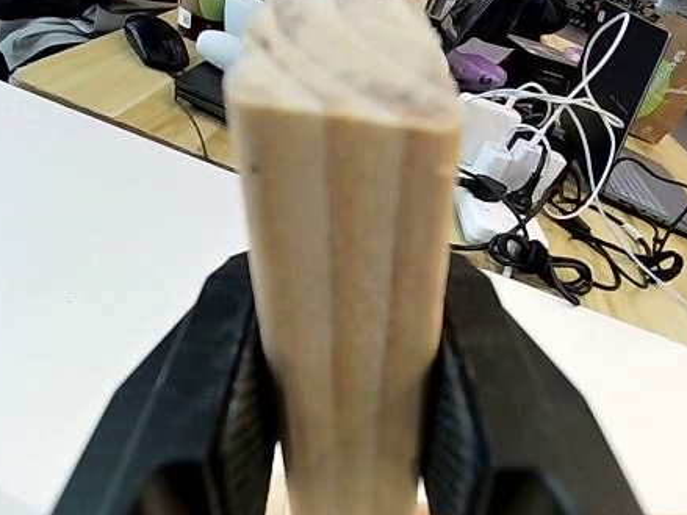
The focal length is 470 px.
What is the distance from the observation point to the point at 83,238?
32.3cm

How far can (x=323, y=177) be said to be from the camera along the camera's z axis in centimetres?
5.3

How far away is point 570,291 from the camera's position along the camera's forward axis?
484 millimetres

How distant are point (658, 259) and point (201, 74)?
60.4 centimetres

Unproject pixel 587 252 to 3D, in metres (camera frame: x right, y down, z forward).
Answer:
(0.305, -0.006, 0.589)

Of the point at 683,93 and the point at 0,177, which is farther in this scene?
the point at 683,93

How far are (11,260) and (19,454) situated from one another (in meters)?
0.13

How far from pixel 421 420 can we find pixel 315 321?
2.4 centimetres

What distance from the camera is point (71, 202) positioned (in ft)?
1.13

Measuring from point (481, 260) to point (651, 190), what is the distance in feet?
1.84

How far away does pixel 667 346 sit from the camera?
18.56 inches

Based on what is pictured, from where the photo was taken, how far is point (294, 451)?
0.249 feet

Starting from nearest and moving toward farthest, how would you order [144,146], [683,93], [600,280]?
[144,146]
[600,280]
[683,93]

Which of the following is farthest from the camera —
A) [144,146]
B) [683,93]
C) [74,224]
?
[683,93]

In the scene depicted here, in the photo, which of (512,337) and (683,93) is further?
(683,93)

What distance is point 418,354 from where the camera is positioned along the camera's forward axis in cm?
6.4

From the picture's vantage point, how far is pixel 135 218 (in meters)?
0.35

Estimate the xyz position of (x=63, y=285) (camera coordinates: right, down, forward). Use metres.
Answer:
(-0.170, 0.017, 0.292)

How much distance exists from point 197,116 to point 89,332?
0.30 metres

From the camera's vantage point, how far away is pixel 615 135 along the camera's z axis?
1.994ft

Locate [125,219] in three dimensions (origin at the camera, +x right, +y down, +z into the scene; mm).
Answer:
(-160, -28, 350)

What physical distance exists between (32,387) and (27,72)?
0.36 meters

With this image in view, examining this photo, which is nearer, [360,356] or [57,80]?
[360,356]
